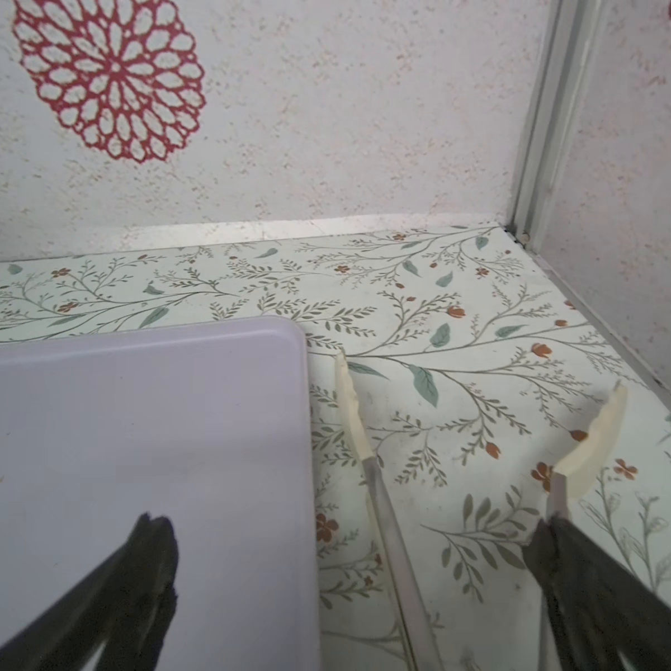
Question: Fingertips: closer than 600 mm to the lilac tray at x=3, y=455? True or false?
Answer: true

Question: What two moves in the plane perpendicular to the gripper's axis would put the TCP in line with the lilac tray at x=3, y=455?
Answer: 215 mm to the left; 80 mm down

